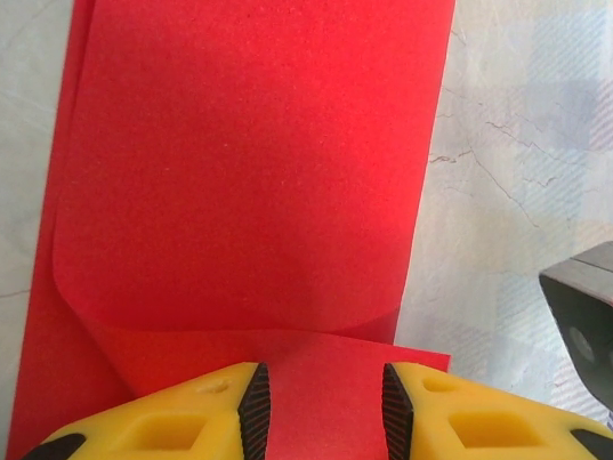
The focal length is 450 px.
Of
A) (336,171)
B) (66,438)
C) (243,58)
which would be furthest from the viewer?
(336,171)

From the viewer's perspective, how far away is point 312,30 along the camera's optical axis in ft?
0.313

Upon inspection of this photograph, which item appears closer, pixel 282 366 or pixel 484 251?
pixel 282 366

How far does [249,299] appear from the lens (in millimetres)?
94

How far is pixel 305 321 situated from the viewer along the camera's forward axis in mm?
107

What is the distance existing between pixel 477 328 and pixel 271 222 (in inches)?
5.00

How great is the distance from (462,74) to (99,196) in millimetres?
124

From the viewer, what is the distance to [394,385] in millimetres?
82

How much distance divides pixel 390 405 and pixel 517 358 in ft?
0.568

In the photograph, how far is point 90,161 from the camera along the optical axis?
0.069m

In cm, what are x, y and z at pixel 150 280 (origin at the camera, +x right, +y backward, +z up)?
(-2.7, -7.9, -0.9)

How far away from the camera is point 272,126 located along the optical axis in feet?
0.300

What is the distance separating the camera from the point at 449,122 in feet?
0.476

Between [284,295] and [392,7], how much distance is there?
0.256 feet

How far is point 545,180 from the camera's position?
0.221m

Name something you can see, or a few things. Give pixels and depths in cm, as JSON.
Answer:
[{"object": "flat red paper", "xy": [248, 146], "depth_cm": 8.8}]

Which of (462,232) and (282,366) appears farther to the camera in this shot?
(462,232)

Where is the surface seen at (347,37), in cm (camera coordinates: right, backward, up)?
(1.0, -10.3, 4.5)
